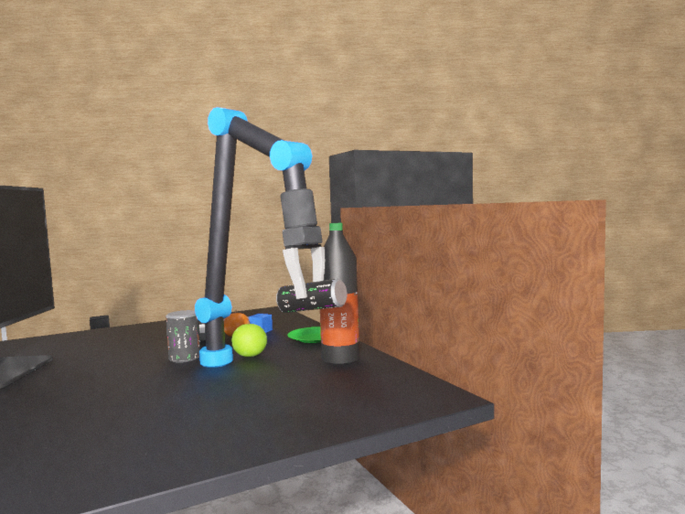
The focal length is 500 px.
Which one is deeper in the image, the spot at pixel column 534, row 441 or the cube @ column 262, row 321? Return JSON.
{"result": "cube @ column 262, row 321"}
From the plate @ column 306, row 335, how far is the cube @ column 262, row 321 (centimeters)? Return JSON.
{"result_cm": 13.9}
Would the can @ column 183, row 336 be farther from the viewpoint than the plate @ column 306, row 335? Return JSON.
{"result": false}
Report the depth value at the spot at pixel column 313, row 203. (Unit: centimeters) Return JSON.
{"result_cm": 95.3}
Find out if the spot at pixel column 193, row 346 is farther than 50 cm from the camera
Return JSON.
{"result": true}
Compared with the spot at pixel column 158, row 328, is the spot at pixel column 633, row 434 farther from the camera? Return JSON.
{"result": true}
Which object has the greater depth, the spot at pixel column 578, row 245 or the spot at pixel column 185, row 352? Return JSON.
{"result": "spot at pixel column 185, row 352"}
